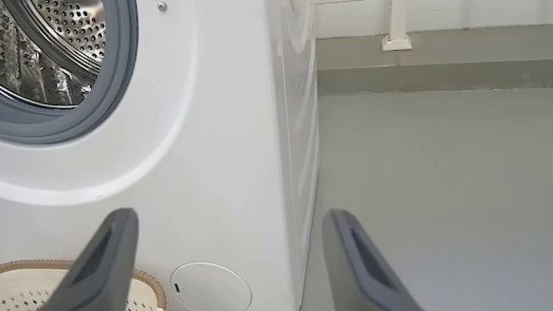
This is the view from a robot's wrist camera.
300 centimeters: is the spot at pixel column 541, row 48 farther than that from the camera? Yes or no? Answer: no
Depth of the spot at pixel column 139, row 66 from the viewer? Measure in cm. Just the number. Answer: 44.2
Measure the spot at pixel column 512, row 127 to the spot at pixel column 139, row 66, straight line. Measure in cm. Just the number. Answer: 82.6
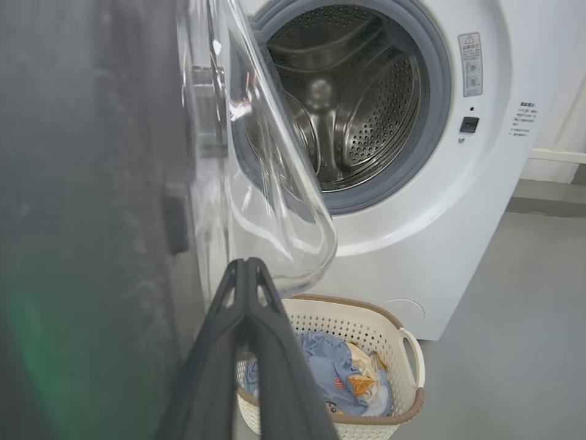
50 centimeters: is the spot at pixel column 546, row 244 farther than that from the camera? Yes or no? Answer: yes
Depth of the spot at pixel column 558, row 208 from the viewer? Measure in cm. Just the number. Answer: 136.9
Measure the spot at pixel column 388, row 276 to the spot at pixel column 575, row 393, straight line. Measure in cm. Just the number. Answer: 43.0
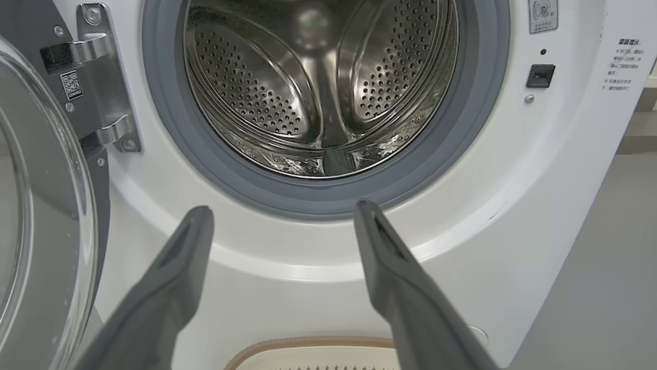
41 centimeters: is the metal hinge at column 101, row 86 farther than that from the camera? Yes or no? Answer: no
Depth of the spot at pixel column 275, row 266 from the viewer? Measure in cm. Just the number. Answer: 43.4
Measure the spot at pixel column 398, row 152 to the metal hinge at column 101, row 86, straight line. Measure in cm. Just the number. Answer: 29.1
